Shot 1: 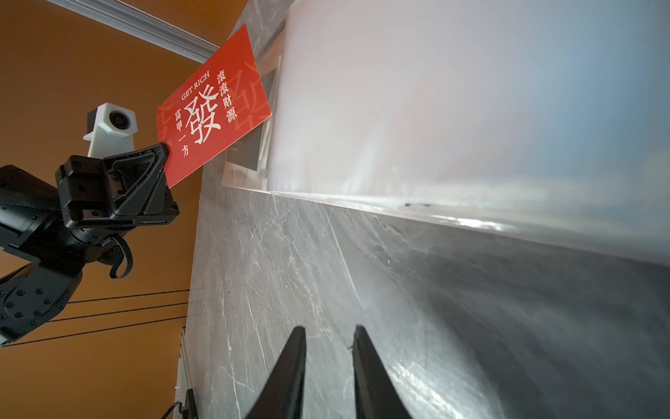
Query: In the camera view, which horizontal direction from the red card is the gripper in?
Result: right
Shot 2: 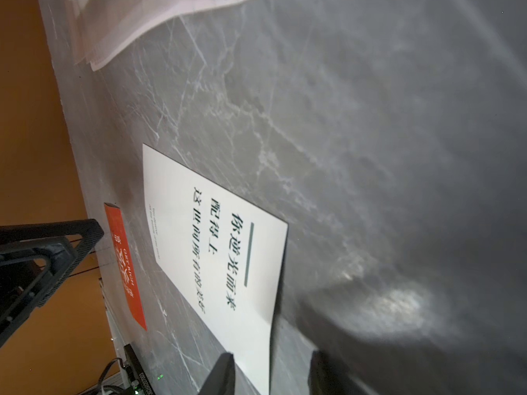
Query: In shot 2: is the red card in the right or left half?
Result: left
